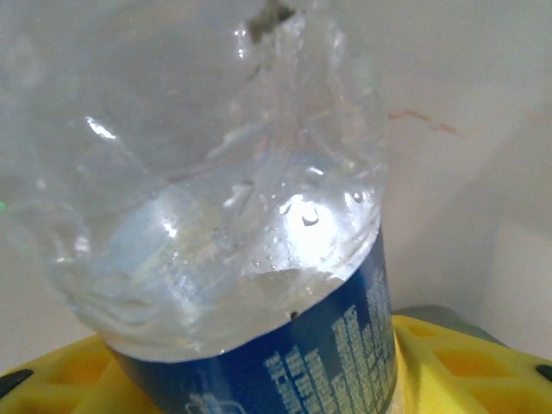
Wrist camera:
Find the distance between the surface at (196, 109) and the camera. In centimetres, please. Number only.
10.6

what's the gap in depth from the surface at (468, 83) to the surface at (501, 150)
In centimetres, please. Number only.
2.8

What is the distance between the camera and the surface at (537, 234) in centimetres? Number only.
23.2

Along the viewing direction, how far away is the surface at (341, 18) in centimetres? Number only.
11.9

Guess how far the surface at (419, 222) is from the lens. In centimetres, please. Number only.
17.7

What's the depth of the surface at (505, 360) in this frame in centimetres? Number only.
6.5

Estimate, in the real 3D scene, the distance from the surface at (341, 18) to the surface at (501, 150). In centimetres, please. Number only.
12.3

